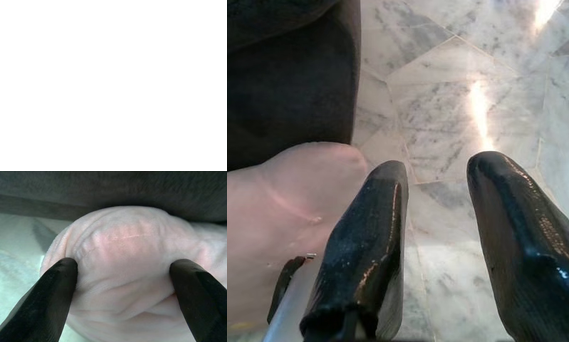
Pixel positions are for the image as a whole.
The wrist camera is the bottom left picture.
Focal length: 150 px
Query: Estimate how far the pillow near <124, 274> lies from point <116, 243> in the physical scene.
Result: 0.7 inches
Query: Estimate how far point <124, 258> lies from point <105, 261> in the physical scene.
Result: 0.4 inches
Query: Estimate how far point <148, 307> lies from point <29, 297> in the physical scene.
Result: 2.7 inches
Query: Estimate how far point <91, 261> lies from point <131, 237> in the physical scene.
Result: 1.1 inches
